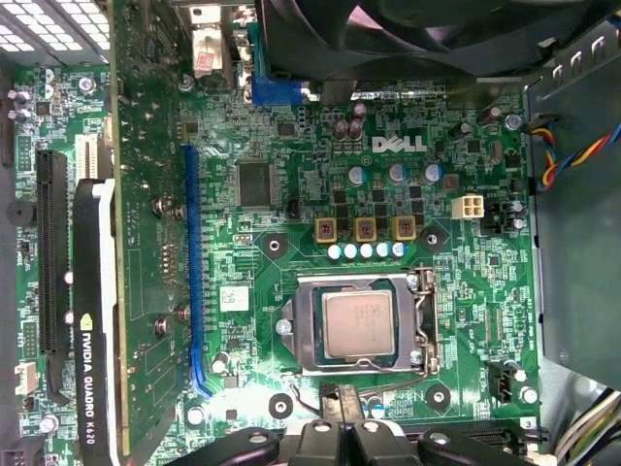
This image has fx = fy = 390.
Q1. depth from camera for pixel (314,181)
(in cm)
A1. 18.3 centimetres.

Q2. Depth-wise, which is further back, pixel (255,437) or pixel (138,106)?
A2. Pixel (138,106).

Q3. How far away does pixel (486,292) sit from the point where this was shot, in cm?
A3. 18.5 centimetres.

